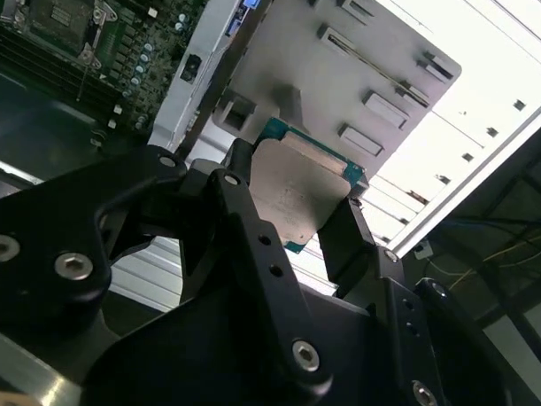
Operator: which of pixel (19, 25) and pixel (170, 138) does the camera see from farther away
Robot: pixel (19, 25)
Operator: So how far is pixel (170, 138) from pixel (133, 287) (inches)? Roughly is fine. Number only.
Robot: 16
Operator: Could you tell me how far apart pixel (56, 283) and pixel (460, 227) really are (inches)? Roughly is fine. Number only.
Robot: 64
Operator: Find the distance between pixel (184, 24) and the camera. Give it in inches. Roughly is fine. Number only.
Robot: 14
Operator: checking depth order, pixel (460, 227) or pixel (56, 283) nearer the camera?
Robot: pixel (56, 283)
